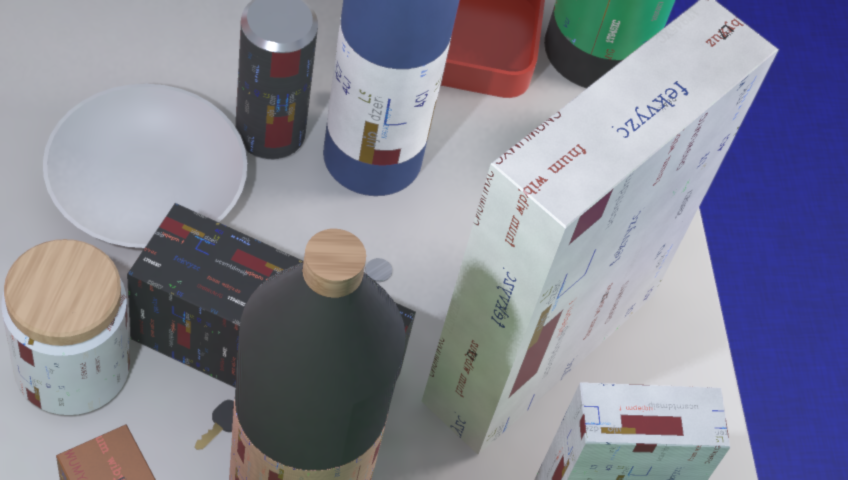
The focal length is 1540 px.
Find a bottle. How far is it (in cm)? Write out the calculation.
Position in the image: (315, 368)
Edge pixels: (238, 351), (400, 362)
Span in pixels = sqrt((400 - 238)**2 + (362 - 351)**2) = 162 px
Actual span ~ 8.4 cm
Distance = focal length * actual span / span in pixels = 1540 * 8.4 / 162 = 79.9 cm
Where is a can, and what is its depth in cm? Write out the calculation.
Position in the image: (275, 76)
Edge pixels: (238, 77), (311, 81)
Span in pixels = sqrt((311 - 238)**2 + (81 - 77)**2) = 73 px
Actual span ~ 5.1 cm
Distance = focal length * actual span / span in pixels = 1540 * 5.1 / 73 = 107.6 cm
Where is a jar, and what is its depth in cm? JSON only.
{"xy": [66, 326], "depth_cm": 93.5}
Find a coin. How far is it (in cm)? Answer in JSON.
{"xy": [379, 269], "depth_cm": 111.3}
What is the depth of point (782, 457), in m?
1.85
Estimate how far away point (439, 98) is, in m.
1.21
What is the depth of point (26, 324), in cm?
93.3
